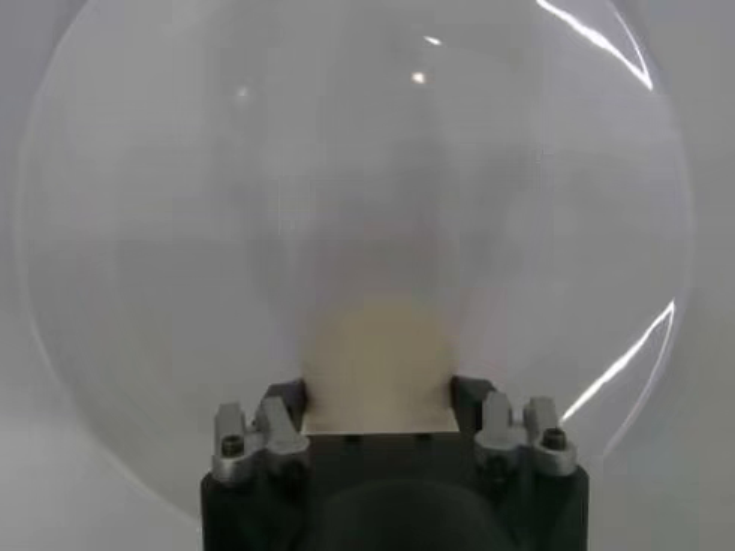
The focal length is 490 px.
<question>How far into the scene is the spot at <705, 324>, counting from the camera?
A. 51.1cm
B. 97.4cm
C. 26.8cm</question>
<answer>C.</answer>
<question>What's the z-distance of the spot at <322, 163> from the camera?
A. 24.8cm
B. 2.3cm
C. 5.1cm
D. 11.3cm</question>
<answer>A.</answer>
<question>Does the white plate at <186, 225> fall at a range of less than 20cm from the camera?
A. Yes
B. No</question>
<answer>B.</answer>
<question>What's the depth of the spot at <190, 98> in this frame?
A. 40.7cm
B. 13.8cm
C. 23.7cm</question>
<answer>C.</answer>
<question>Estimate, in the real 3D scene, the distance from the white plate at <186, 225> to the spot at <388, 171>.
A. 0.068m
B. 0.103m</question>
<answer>B.</answer>
